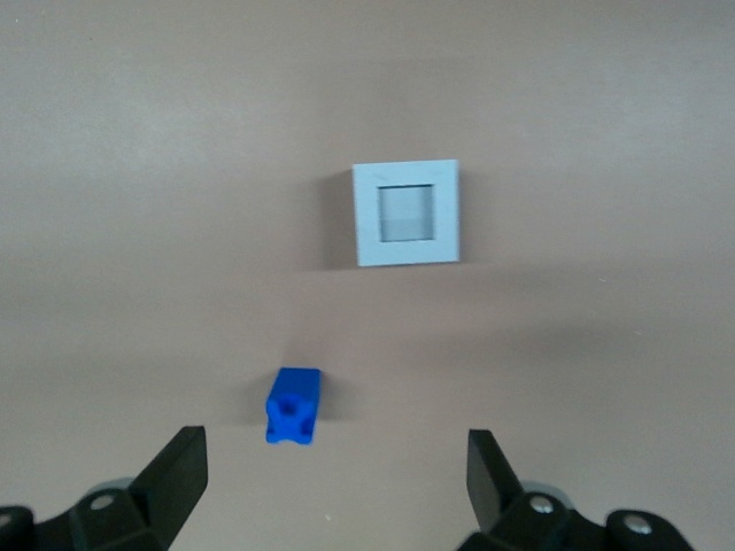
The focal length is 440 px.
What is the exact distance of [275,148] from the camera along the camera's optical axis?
0.452 meters

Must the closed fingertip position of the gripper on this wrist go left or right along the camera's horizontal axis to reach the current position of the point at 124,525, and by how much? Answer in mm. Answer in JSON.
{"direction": "left", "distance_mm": 45}

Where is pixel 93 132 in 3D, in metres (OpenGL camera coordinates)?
(-0.281, 0.145, -0.441)

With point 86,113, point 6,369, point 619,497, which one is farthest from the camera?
point 619,497

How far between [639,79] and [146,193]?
1.713ft

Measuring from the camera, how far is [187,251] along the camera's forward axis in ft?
1.538

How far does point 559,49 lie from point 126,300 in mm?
523

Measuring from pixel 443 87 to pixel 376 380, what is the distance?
32.3 cm

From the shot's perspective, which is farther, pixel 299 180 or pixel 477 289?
pixel 477 289

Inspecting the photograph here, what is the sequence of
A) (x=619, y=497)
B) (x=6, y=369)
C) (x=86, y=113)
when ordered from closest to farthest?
(x=86, y=113) → (x=6, y=369) → (x=619, y=497)

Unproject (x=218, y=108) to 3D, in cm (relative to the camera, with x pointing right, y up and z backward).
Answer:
(-15.5, 16.9, -44.2)

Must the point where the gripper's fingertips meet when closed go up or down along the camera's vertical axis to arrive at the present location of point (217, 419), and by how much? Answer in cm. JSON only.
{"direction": "down", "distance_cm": 11.2}

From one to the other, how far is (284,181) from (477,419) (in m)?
0.348

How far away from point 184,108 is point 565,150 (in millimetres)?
394

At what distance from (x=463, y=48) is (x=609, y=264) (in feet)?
0.918

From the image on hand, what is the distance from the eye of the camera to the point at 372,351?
1.637ft

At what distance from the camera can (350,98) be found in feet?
1.460

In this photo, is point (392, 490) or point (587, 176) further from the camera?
point (392, 490)

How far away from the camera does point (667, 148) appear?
467mm

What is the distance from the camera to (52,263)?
46.5 cm

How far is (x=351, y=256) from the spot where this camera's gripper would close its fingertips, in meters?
0.331

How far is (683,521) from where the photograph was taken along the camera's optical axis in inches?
22.08

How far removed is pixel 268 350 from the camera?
1.622 ft

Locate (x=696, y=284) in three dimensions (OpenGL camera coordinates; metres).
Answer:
(0.367, -0.009, -0.497)

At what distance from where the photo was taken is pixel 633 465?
21.31 inches

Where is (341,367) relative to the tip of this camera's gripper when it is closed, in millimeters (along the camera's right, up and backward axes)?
(-25, -51, -347)
